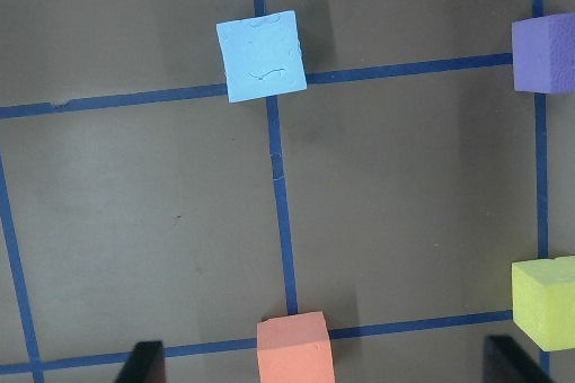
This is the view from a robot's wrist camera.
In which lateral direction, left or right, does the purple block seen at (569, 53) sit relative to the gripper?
The answer is right.
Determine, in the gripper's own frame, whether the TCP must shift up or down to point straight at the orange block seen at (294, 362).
It's down.
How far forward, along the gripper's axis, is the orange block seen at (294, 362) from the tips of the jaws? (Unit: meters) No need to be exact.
0.26 m more.
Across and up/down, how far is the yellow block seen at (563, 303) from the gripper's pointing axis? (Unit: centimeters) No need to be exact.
You'd move 22 cm right and 9 cm down.
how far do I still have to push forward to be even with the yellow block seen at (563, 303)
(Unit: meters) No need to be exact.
0.26 m ahead.
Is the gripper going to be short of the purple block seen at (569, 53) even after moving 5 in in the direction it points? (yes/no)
yes
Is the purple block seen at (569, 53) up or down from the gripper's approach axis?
Move the gripper up.
